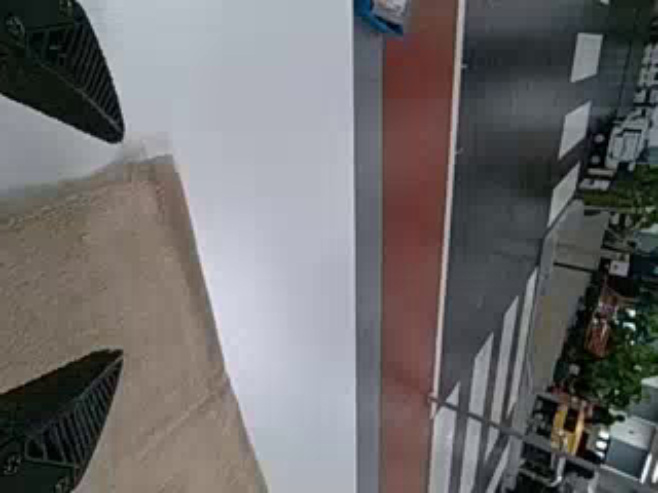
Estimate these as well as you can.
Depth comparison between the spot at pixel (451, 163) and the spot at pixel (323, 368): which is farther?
The spot at pixel (451, 163)
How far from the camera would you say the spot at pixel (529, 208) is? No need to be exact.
~5.0 m
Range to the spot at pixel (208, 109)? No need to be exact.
~0.3 m
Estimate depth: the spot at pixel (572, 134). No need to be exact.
~6.3 m
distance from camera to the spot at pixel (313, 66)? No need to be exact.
~0.3 m
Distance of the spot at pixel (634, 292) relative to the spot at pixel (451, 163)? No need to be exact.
~9.8 m
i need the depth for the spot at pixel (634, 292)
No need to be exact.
~10.5 m
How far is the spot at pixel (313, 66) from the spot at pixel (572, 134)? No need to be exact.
~6.9 m
